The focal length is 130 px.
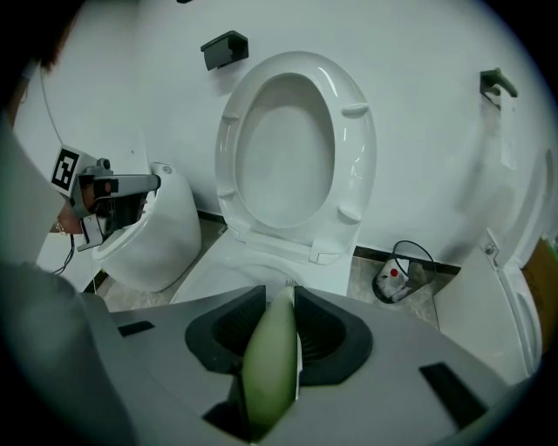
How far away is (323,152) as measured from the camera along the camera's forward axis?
0.24m

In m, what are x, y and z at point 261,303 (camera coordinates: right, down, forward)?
(-0.016, 0.067, 0.098)

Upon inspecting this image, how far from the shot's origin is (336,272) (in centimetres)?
28.9

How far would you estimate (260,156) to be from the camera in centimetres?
29.1

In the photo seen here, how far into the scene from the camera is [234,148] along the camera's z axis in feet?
0.86

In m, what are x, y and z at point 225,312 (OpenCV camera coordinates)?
(-0.030, 0.049, 0.061)

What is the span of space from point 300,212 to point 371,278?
682 mm

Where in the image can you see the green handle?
(271, 348)

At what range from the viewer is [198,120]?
1.827 feet

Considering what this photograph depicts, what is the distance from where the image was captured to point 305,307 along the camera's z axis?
8.5 cm

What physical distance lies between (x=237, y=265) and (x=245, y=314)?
29.6 cm

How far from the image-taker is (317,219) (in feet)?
0.83

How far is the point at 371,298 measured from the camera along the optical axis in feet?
1.81

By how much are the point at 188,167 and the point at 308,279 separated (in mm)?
1016

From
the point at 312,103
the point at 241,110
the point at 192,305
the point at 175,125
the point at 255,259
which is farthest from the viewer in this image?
the point at 175,125

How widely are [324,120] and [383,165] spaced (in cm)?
40.2

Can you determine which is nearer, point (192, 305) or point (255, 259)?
point (192, 305)

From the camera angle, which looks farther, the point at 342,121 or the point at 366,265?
the point at 366,265
